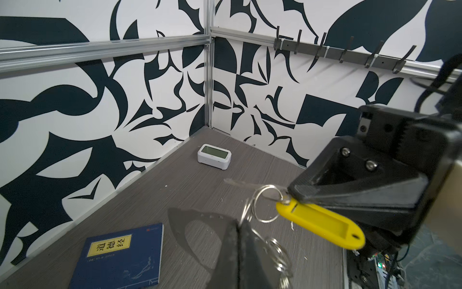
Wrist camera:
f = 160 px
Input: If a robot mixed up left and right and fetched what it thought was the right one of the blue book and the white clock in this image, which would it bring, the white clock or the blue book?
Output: The blue book.
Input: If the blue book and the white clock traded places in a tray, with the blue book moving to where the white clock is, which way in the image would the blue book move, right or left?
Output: Right.
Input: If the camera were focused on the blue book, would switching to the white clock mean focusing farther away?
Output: Yes.
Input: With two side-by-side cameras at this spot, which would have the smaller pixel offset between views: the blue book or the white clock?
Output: The white clock.
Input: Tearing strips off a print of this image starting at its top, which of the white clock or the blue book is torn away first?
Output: The white clock.
